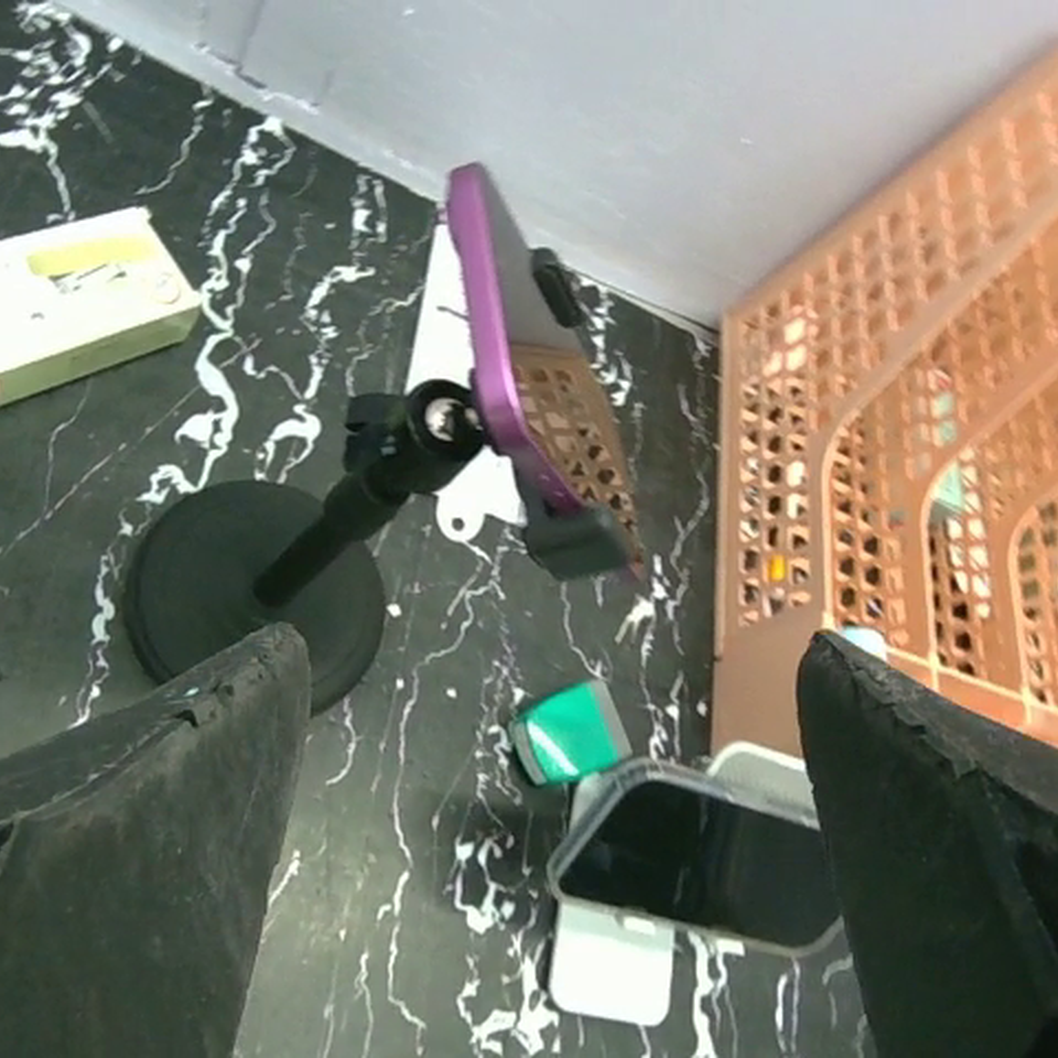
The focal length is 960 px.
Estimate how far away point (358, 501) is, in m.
0.314
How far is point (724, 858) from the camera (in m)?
0.399
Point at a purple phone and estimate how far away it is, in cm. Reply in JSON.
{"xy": [545, 408], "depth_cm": 22.4}
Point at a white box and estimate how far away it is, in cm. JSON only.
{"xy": [14, 314], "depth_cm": 38.0}
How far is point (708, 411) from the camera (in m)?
0.629
